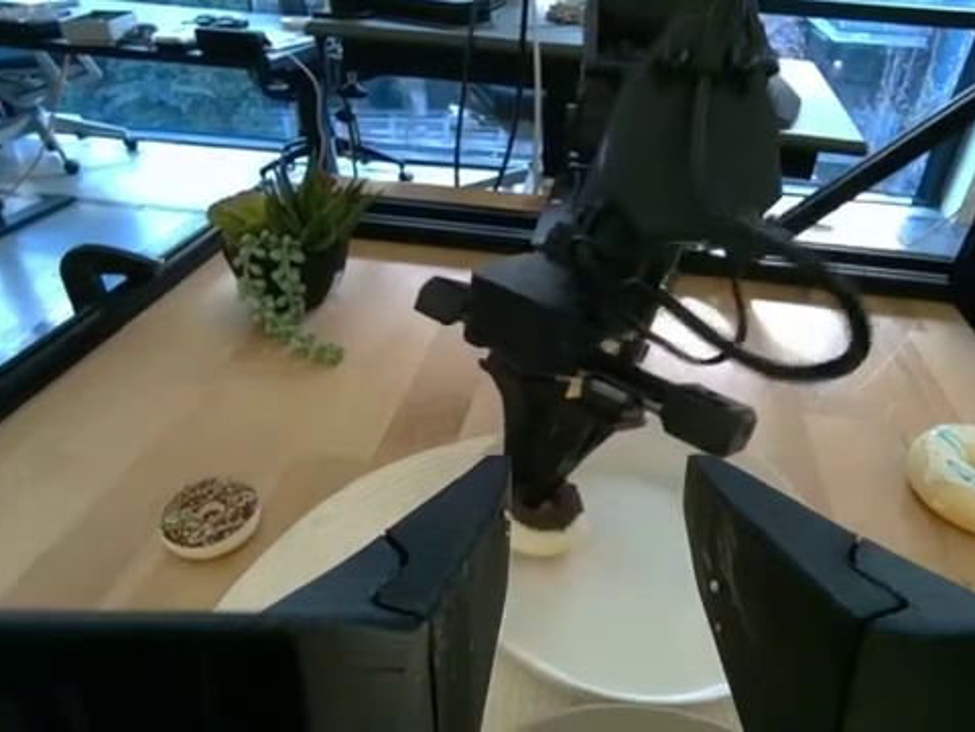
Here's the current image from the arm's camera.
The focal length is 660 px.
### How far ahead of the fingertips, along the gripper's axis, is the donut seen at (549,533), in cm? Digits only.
20.0

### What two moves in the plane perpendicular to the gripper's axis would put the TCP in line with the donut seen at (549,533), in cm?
0.8 left, 14.2 down

